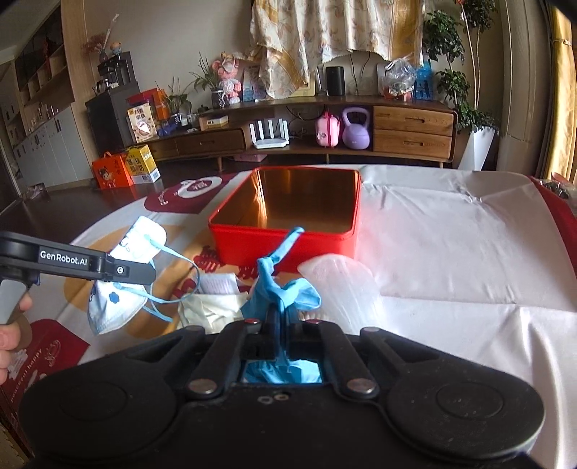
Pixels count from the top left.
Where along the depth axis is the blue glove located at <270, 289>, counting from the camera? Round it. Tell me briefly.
Maybe 0.13 meters.
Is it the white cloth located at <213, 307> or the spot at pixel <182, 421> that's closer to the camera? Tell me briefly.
Should be the spot at pixel <182, 421>.
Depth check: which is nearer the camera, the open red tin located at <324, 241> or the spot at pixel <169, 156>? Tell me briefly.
Should be the open red tin located at <324, 241>.
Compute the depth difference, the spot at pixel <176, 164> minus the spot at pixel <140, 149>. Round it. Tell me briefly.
0.34 meters.
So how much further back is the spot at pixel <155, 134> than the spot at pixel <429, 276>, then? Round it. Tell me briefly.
by 1.65 meters
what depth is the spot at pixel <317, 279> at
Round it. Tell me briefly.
Looks like 0.25 meters.
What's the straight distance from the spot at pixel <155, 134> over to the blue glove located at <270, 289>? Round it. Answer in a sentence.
My estimate is 2.30 meters.
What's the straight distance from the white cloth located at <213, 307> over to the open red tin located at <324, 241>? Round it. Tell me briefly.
0.13 meters
